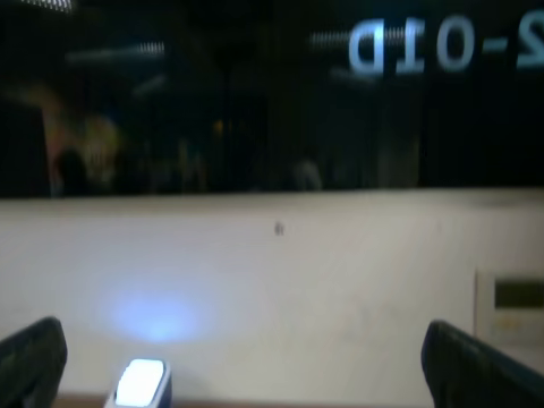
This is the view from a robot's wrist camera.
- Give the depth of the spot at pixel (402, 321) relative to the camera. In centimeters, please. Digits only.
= 66.9
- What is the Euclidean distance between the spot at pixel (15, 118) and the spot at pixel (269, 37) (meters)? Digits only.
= 0.503
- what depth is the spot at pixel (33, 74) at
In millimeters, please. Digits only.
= 653
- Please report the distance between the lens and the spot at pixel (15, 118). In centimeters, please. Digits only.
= 66.3
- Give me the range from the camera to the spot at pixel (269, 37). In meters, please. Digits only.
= 0.628
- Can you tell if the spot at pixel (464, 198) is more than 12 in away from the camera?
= Yes
